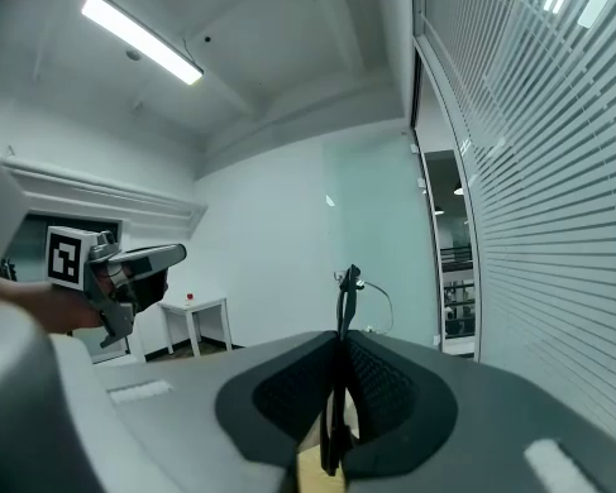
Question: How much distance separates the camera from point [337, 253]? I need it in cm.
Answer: 174.6 cm

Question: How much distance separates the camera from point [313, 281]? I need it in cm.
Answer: 186.6 cm

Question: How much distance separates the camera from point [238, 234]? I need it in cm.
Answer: 230.1 cm

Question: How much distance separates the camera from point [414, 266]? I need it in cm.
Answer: 144.3 cm

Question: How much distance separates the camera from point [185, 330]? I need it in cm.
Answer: 255.8 cm

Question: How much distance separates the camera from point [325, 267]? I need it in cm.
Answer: 180.5 cm

